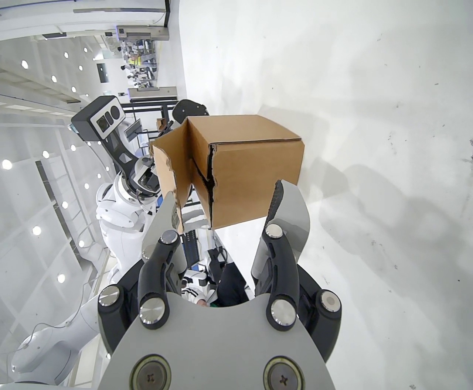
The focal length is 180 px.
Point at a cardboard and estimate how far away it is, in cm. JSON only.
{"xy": [234, 158], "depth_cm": 12.8}
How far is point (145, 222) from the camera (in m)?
0.37
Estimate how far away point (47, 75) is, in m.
3.43
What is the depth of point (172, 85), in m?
3.35
